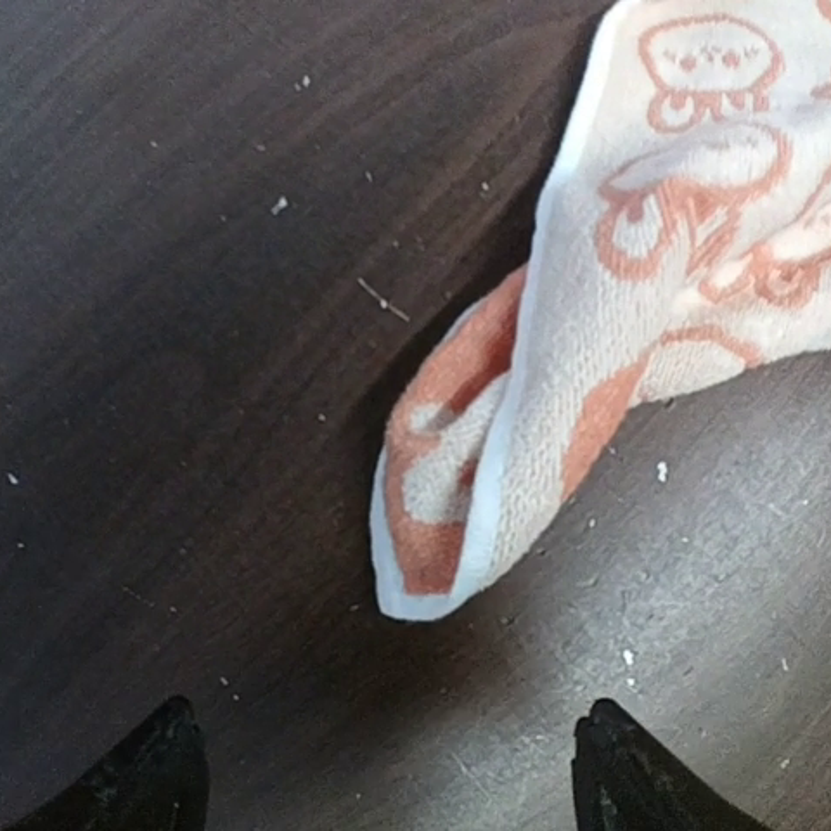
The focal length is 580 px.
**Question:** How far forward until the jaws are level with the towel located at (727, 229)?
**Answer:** approximately 4.8 centimetres

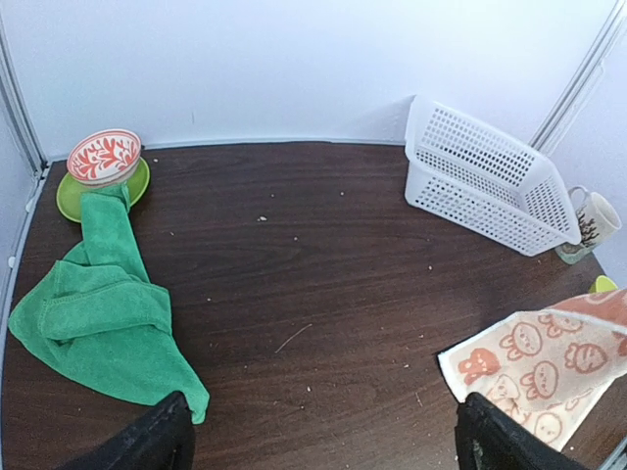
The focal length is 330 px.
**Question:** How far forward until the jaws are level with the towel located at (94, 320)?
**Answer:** approximately 15.4 centimetres

